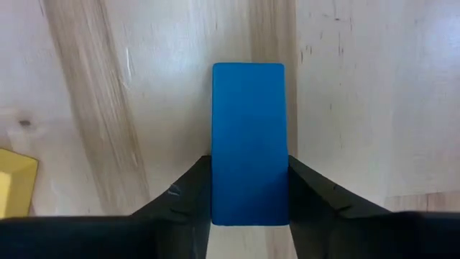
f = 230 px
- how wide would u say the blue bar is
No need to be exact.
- Approximately 1 in.
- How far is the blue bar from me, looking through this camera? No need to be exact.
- Approximately 4 in.
